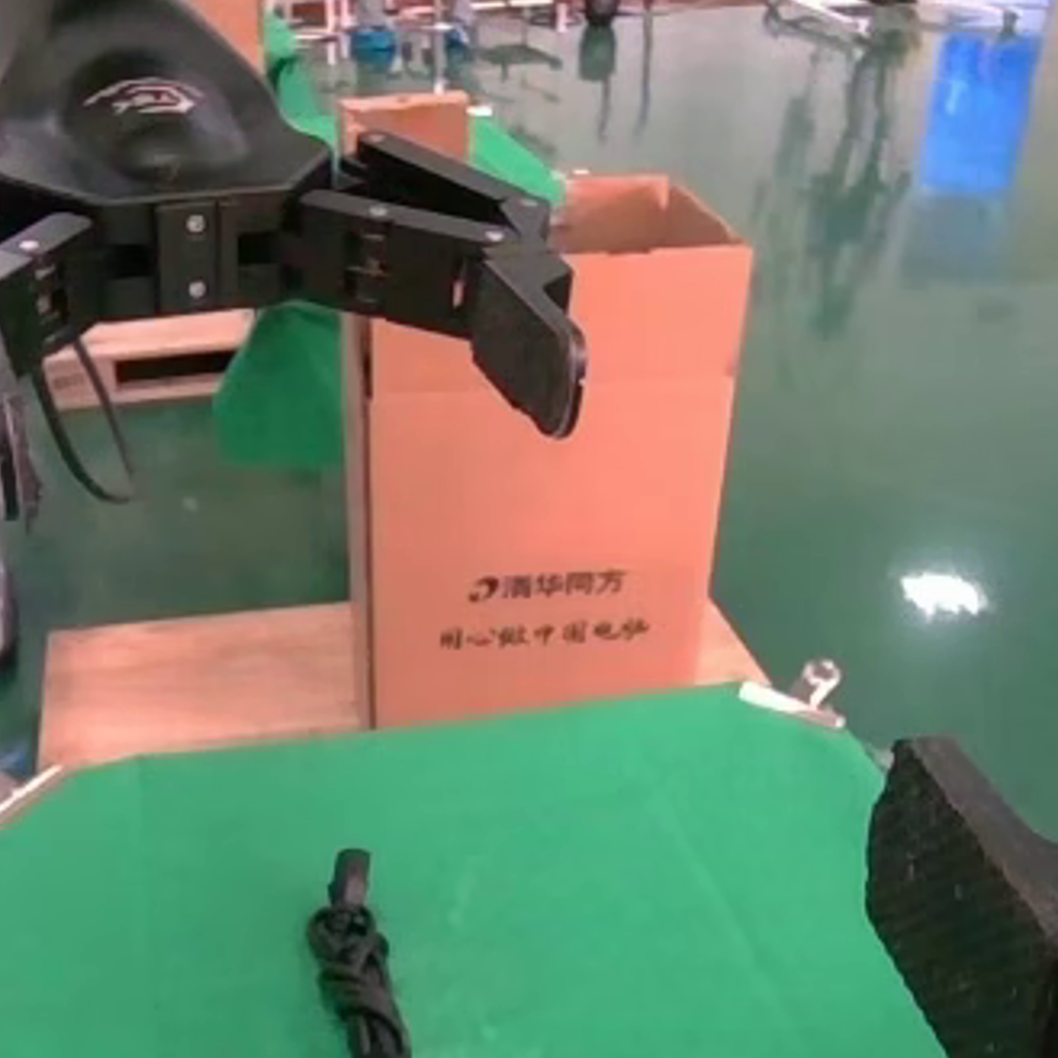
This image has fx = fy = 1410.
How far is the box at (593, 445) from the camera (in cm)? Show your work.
True size: about 40.6 cm
Edges: (357, 458), (729, 439)
Size in the image = sqrt((729 - 357)^2 + (458 - 439)^2) = 372 px
Distance from the camera = focal length * true size / size in the image = 1410 * 40.6 / 372 = 153.9 cm
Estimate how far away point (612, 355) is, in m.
1.454
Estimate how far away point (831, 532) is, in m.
2.363
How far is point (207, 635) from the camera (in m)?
2.292
